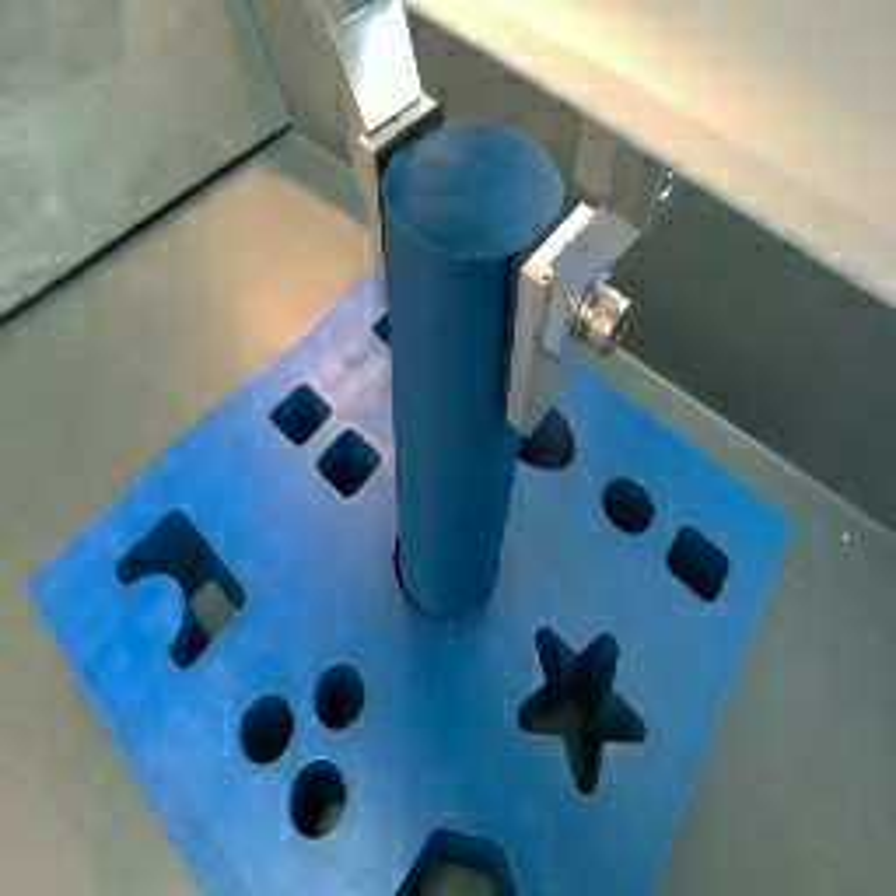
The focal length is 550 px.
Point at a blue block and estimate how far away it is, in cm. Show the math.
Position in the image: (239, 624)
Endpoints: (110, 506), (697, 763)
Apparent span = sqrt((697 - 110)^2 + (763 - 506)^2) = 641 px
Real span: about 24.1 cm
Depth = focal length * real span / apparent span = 550 * 24.1 / 641 = 20.7 cm
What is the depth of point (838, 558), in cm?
28.5
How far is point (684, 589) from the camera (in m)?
0.219
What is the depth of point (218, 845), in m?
0.172
